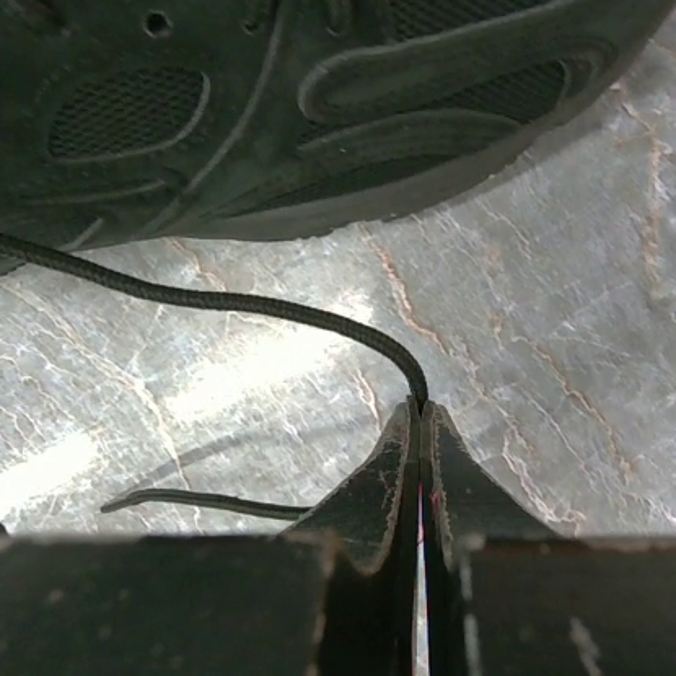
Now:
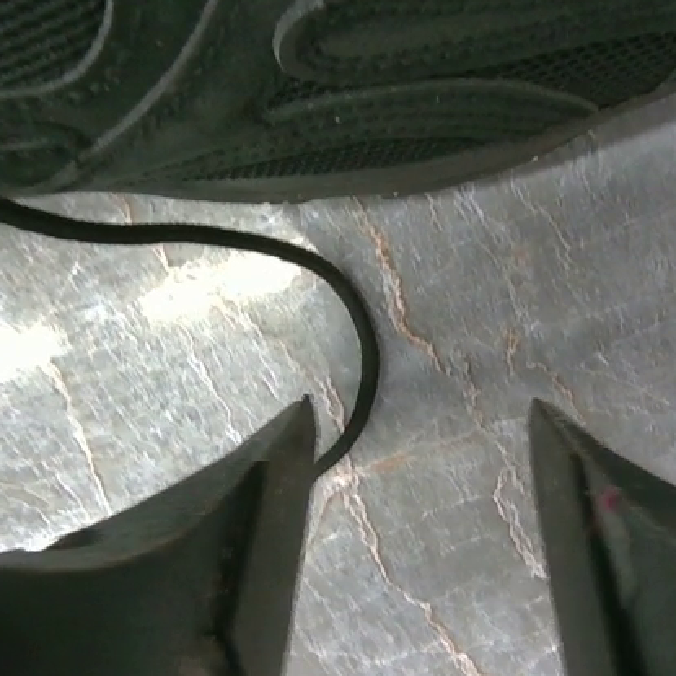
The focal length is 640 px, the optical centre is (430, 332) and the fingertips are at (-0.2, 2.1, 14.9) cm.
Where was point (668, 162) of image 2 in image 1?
[589, 168]
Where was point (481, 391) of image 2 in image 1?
[479, 365]
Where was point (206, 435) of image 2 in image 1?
[268, 432]
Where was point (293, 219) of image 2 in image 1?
[318, 250]
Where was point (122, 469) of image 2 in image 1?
[205, 471]
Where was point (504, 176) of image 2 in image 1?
[469, 195]
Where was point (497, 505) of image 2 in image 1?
[507, 461]
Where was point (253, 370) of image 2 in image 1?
[300, 372]
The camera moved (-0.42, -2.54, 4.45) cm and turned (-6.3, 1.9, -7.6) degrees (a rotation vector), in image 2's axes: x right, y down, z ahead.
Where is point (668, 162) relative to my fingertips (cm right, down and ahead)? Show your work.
Match in image 1: (589, 168)
Lens distortion: small
With the camera's turn undone = (589, 168) rotated by (6.3, -1.9, 7.6) degrees = (597, 114)
Shift in x = 597 - 668 = -71 px
Pixels from centre = 597 - 430 = 167 px
Depth = (focal length × move right - pixels from centre × move ahead) / shift = (640 × (-0.42) - 167 × 4.45) / (-71) = (-268.8 - 743.15) / (-71) = -1011.95 / (-71) = 14.3 cm
Right of the camera = (x - centre x) × depth / focal length = (668 - 430) × 14.3 / 640 = 5.3 cm
Down from the camera = (y - centre y) × depth / focal length = (162 - 332) × 14.3 / 640 = -3.8 cm
From the fingertips = (right, down, depth) - fingertips = (5.3, -3.8, 14.3) - (-0.2, 2.1, 14.9) = (5.5, -5.9, -0.6) cm
Is that point where the fingertips would close? no
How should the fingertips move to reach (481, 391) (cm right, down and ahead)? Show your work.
Match in image 1: (479, 365)
Lens distortion: small
With the camera's turn undone = (479, 365) rotated by (6.3, -1.9, 7.6) degrees = (458, 300)
Shift in y = 300 - 391 = -91 px
Pixels from centre = 300 - 332 = -32 px
Depth = (focal length × move down - pixels from centre × move ahead) / shift = (640 × (-2.54) - (-32) × 4.45) / (-91) = (-1625.6 - (-142.4)) / (-91) = -1483.2 / (-91) = 16.3 cm
Right of the camera = (x - centre x) × depth / focal length = (481 - 430) × 16.3 / 640 = 1.3 cm
Down from the camera = (y - centre y) × depth / focal length = (391 - 332) × 16.3 / 640 = 1.5 cm
From the fingertips = (right, down, depth) - fingertips = (1.3, 1.5, 16.3) - (-0.2, 2.1, 14.9) = (1.5, -0.6, 1.4) cm
Is that point where the fingertips would close? maybe
